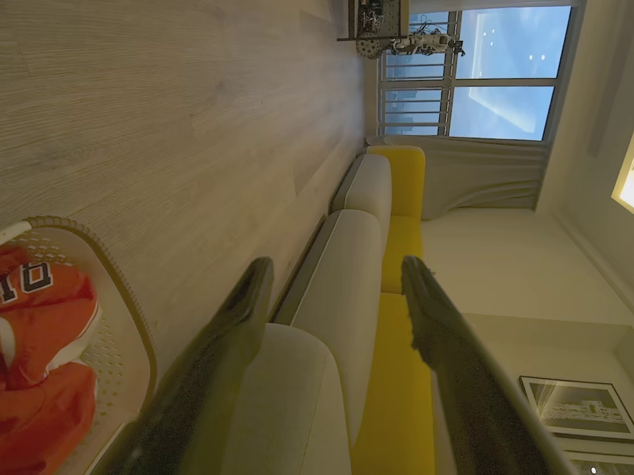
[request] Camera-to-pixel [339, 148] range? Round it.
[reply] 8 feet
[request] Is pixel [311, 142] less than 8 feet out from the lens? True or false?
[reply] true
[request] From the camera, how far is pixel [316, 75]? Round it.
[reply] 5 feet
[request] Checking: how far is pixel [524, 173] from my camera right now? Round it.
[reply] 11 feet
